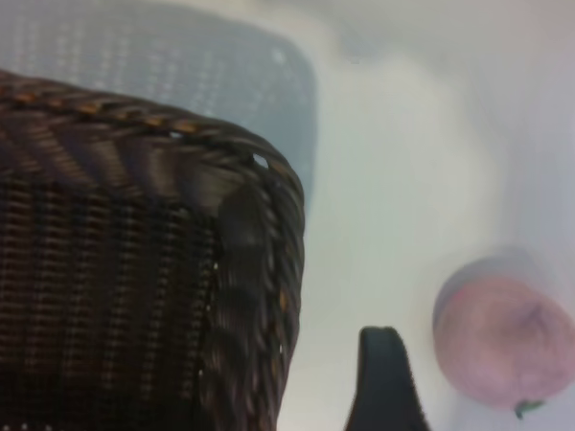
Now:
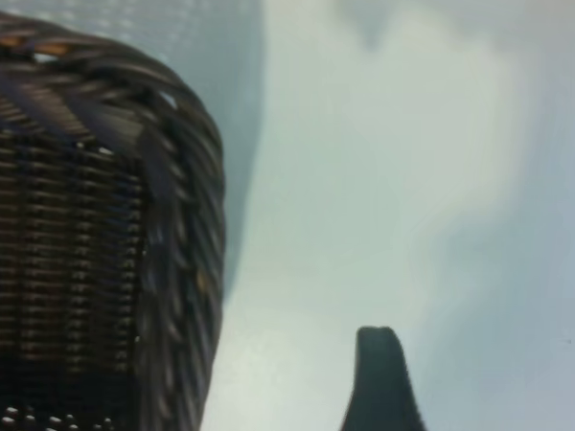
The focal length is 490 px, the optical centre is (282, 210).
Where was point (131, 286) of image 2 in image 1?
[200, 324]
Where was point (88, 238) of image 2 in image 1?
[167, 281]
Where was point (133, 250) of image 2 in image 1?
[203, 293]
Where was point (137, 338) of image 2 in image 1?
[201, 371]
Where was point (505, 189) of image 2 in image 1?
[514, 247]
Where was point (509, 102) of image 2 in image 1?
[513, 177]
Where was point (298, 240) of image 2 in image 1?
[340, 288]
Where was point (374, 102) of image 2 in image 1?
[403, 174]
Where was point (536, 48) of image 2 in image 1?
[533, 134]
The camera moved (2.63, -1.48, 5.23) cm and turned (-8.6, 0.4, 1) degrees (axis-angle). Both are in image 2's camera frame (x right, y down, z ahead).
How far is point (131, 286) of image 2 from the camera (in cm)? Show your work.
In image 1: (200, 324)
Lens distortion: small
Without the rotation = (200, 324) rotated by (8.6, -0.4, -1) degrees = (200, 250)
Disparity in x = 200 - 131 = 69 px
Pixels from centre = 200 - 282 = -82 px
Depth = (focal length * move right - pixels from centre * move ahead) / disparity = (490 * 2.63 - (-82) * 5.23) / 69 = (1288.7 - (-428.86)) / 69 = 1717.56 / 69 = 24.9 cm
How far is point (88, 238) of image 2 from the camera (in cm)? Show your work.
In image 1: (167, 281)
Lens distortion: small
Without the rotation = (167, 281) rotated by (8.6, -0.4, -1) degrees = (165, 209)
Disparity in x = 165 - 88 = 77 px
Pixels from centre = 165 - 282 = -117 px
Depth = (focal length * move right - pixels from centre * move ahead) / disparity = (490 * 2.63 - (-117) * 5.23) / 77 = (1288.7 - (-611.91)) / 77 = 1900.61 / 77 = 24.7 cm
